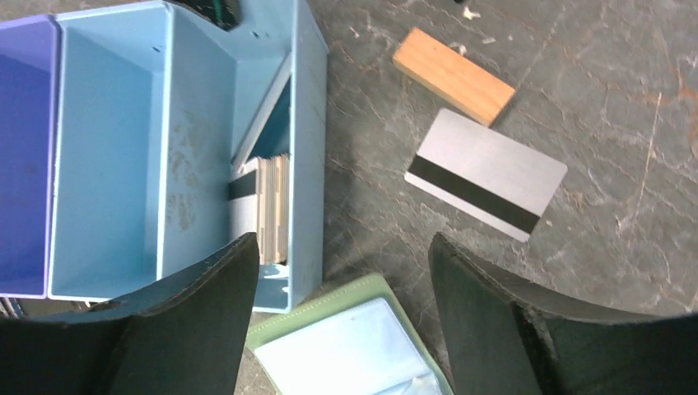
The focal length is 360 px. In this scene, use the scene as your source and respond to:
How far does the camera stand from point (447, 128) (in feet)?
0.757

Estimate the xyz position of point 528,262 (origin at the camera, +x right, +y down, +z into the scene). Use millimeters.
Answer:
(110, 39, 216)

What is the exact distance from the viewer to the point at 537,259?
21.5 centimetres

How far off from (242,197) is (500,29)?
20.3 centimetres

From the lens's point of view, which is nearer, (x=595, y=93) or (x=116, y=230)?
(x=595, y=93)

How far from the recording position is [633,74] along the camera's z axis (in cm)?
21.0

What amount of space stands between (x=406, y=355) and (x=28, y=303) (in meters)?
0.311

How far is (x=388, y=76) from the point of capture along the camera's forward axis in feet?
0.790

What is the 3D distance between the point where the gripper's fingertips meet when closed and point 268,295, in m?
0.061

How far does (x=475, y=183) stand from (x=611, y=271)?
0.093 m

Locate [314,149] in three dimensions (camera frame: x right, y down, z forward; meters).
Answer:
(-0.020, -0.029, 0.212)

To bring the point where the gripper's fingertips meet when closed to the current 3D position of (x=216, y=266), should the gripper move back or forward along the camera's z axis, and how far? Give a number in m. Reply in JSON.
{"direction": "back", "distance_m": 0.045}

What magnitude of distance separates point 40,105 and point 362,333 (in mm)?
270

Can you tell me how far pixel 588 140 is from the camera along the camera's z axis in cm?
21.3

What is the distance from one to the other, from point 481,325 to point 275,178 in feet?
0.390

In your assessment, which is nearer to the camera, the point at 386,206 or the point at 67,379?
the point at 67,379

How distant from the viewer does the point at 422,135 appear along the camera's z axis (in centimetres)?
23.4

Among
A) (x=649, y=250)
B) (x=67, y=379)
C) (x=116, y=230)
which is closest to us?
(x=67, y=379)

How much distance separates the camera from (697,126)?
7.94 inches

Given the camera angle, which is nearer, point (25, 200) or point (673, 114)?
point (673, 114)

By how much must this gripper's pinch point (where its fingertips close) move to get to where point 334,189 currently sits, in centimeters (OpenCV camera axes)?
(-0.7, -2.3, 9.5)

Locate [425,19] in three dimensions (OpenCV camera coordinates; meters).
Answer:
(0.052, -0.121, 0.238)

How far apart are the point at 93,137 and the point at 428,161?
21.4cm

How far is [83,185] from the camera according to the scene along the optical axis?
0.709 feet

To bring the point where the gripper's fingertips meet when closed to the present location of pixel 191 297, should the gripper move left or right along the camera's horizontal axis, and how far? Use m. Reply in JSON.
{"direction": "left", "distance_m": 0.036}

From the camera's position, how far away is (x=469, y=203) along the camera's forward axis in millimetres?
225

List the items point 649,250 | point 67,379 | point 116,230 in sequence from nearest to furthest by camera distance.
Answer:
point 67,379
point 649,250
point 116,230
